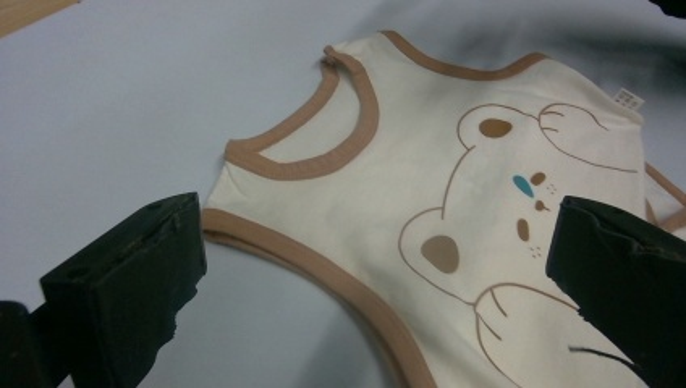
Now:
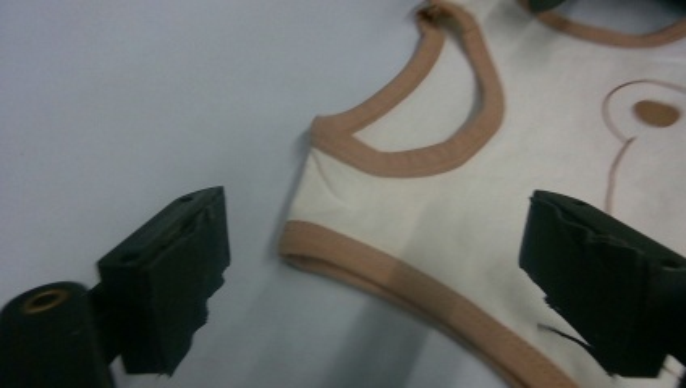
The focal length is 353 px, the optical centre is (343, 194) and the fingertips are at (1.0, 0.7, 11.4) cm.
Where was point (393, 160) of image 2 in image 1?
[287, 168]
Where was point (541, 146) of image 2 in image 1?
[402, 154]
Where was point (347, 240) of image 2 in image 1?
[244, 220]
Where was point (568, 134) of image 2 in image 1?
[425, 145]
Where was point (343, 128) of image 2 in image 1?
[252, 147]
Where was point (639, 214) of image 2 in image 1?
[467, 200]
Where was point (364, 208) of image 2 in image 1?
[260, 200]
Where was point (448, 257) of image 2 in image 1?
[319, 232]
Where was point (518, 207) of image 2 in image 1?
[376, 197]
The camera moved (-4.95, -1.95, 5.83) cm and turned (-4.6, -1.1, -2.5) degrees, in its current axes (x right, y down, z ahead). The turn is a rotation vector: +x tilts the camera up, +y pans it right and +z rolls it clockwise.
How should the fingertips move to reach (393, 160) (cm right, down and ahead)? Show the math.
Same point in image 1: (287, 168)
Lens distortion: small
Without the rotation = (287, 168) rotated by (4.6, 1.1, 2.5) degrees = (295, 137)
Disparity in x = 295 − 393 = -98 px
Pixels from centre = 295 − 343 = -48 px
Depth = (focal length × move right − pixels from centre × move ahead) ÷ disparity = (353 × (-4.95) − (-48) × 5.83) ÷ (-98) = (-1747.35 − (-279.84)) ÷ (-98) = -1467.51 ÷ (-98) = 15.0 cm
Right of the camera = (x − centre x) × depth ÷ focal length = (393 − 343) × 15.0 ÷ 353 = 2.1 cm
Down from the camera = (y − centre y) × depth ÷ focal length = (160 − 194) × 15.0 ÷ 353 = -1.4 cm
Offset = (right, down, depth) − fingertips = (2.1, -1.4, 15.0) − (1.0, 0.7, 11.4) = (1.1, -2.1, 3.6) cm
If I closed now, would that point be between the fingertips? no
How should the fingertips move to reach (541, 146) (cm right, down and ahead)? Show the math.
Same point in image 1: (402, 154)
Lens distortion: small
Without the rotation = (402, 154) rotated by (4.6, 1.1, 2.5) degrees = (412, 128)
Disparity in x = 412 − 541 = -129 px
Pixels from centre = 412 − 343 = 69 px
Depth = (focal length × move right − pixels from centre × move ahead) ÷ disparity = (353 × (-4.95) − 69 × 5.83) ÷ (-129) = (-1747.35 − 402.27) ÷ (-129) = -2149.62 ÷ (-129) = 16.7 cm
Right of the camera = (x − centre x) × depth ÷ focal length = (541 − 343) × 16.7 ÷ 353 = 9.4 cm
Down from the camera = (y − centre y) × depth ÷ focal length = (146 − 194) × 16.7 ÷ 353 = -2.3 cm
Offset = (right, down, depth) − fingertips = (9.4, -2.3, 16.7) − (1.0, 0.7, 11.4) = (8.4, -3.0, 5.3) cm
If I closed now, would that point be between the fingertips? no
